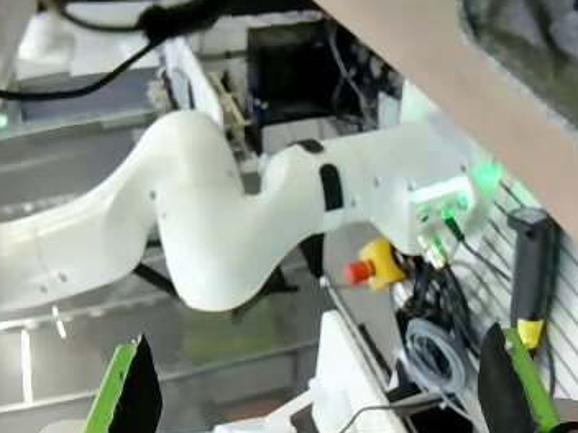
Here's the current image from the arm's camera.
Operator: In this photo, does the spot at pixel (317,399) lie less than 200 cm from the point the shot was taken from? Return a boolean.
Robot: True
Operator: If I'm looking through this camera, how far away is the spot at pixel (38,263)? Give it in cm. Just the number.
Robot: 61.9
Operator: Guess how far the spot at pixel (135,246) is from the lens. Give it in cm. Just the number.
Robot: 66.9
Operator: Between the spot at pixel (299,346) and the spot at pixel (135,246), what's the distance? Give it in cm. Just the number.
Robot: 335.3
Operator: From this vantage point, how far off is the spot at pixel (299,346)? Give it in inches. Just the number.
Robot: 153.9
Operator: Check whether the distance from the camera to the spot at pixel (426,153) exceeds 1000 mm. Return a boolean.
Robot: False
